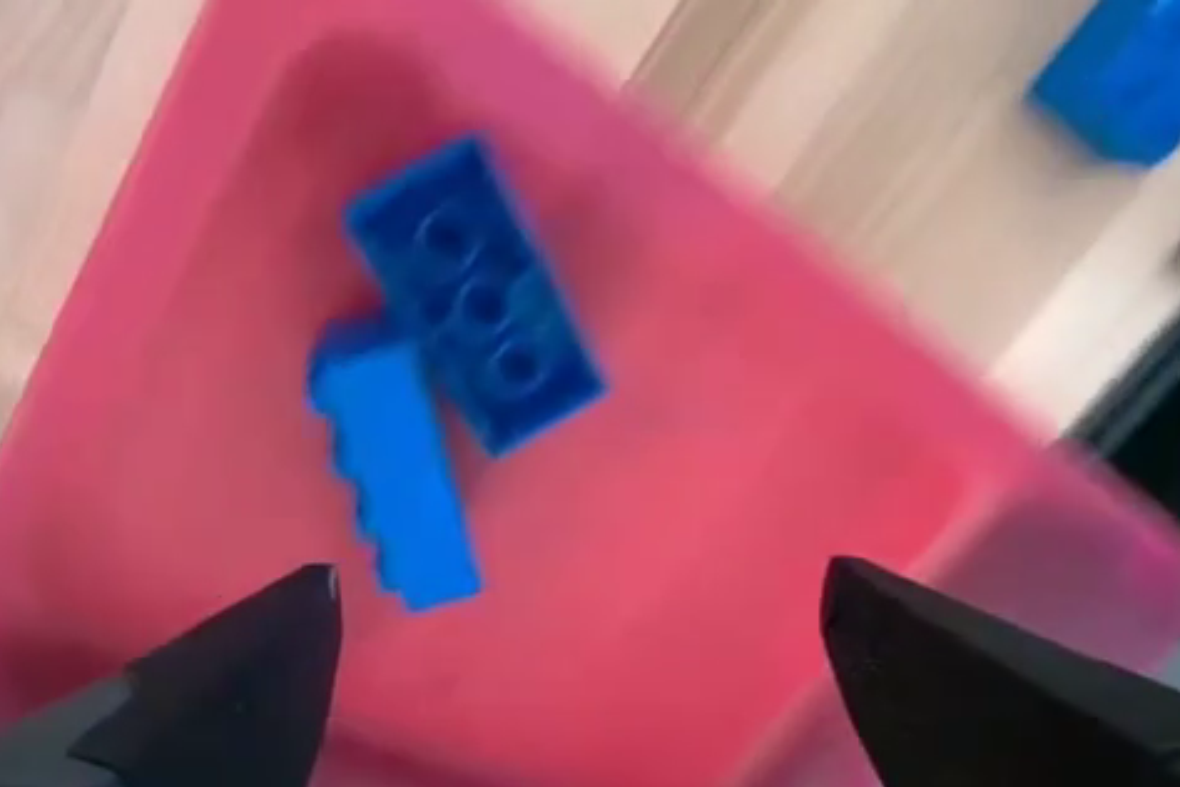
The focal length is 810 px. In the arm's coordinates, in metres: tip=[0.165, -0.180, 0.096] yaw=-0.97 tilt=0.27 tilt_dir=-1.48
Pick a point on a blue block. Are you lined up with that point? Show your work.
Blue block: at (454, 257)
Going straight down, the gripper lands at: (469, 383)
Gap right in the picture ~ -0.002 m
Gap up in the picture ~ 0.027 m
Picture right, in the arm's axes = (cos(yaw), sin(yaw)) = (cos(-0.97), sin(-0.97)) = (0.565, -0.825)
Picture up, in the arm's axes = (-sin(yaw), cos(yaw)) = (0.825, 0.565)
Move = gap right * picture right + gap up * picture up = -0.002 * (0.565, -0.825) + 0.027 * (0.825, 0.565) = (0.021, 0.017) m
Goal = tip + move = (0.165, -0.180) + (0.021, 0.017) = (0.186, -0.163) m
Distance to move = sqrt(0.021**2 + 0.017**2) = 0.027 m
Lined up (within 0.02 m)? 0.027 >= 0.02, so no
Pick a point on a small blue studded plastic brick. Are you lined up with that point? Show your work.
Small blue studded plastic brick: at (1156, 53)
Going straight down, the gripper lands at: (469, 383)
Gap right in the picture ~ 0.166 m
Gap up in the picture ~ 0.063 m
Picture right, in the arm's axes = (cos(yaw), sin(yaw)) = (cos(-0.97), sin(-0.97)) = (0.565, -0.825)
Picture up, in the arm's axes = (-sin(yaw), cos(yaw)) = (0.825, 0.565)
Move = gap right * picture right + gap up * picture up = 0.166 * (0.565, -0.825) + 0.063 * (0.825, 0.565) = (0.146, -0.101) m
Goal = tip + move = (0.165, -0.180) + (0.146, -0.101) = (0.311, -0.281) m
Distance to move = sqrt(0.146**2 + (-0.101)**2) = 0.178 m
Lined up (within 0.02 m)? 0.178 >= 0.02, so no
